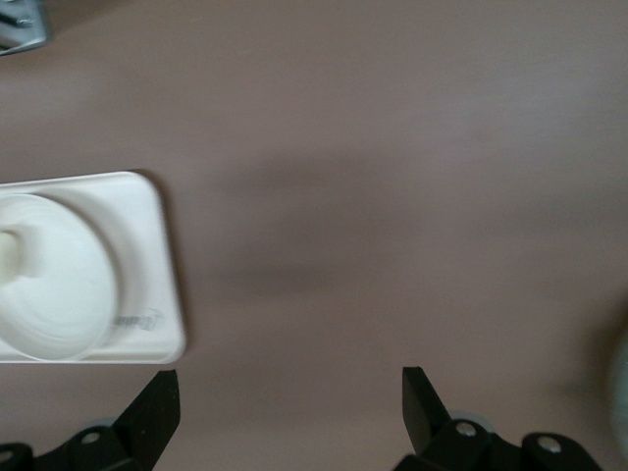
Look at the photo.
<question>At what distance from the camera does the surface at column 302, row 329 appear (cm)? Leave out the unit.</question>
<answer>41.1</answer>
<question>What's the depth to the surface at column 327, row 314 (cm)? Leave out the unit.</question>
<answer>40.2</answer>
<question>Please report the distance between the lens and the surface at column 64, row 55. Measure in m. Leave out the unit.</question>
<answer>0.385</answer>
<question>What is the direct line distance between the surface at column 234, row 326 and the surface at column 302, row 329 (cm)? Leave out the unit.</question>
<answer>7.9</answer>
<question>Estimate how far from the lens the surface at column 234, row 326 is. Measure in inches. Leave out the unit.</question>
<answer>16.7</answer>
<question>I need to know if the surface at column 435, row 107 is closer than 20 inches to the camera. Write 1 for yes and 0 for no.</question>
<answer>1</answer>
